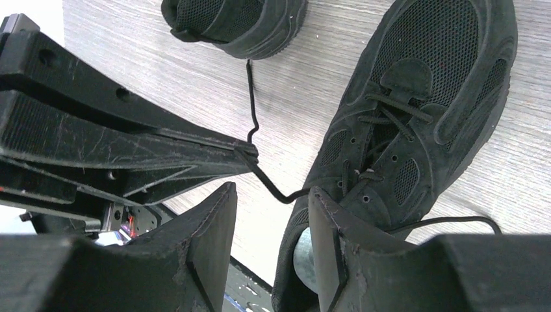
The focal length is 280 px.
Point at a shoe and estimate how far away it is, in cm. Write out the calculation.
Position in the image: (251, 27)
Opposite edges: (171, 29), (299, 29)
Span in the image = 299 - 171 = 128 px
Real span ≈ 11.1 cm
Depth = focal length · real span / span in the image = 280 · 11.1 / 128 = 24.3 cm
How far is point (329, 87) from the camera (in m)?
0.268
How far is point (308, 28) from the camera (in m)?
0.267
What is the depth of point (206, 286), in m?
0.082
